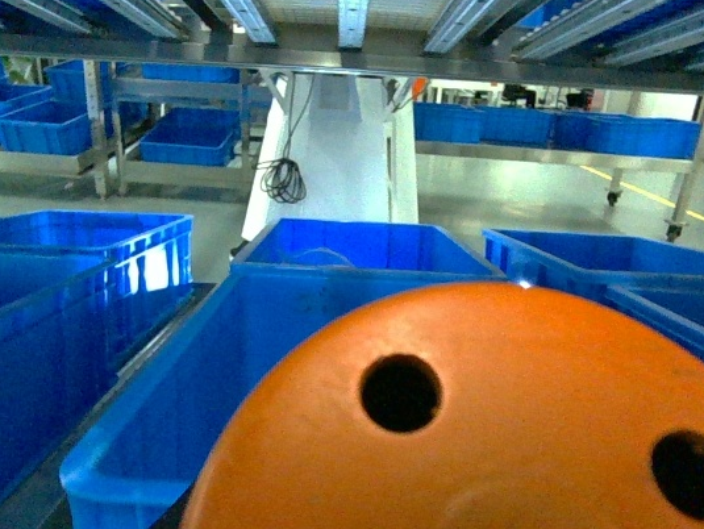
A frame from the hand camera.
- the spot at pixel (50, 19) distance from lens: 80.0 cm
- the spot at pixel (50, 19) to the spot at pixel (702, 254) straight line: 114.6 cm
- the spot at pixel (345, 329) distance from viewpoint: 8.2 cm
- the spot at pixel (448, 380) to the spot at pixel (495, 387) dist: 0.6 cm
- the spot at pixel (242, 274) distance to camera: 62.1 cm
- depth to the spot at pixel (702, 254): 93.9 cm
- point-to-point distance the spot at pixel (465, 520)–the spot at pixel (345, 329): 3.2 cm
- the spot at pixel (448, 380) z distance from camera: 7.1 cm
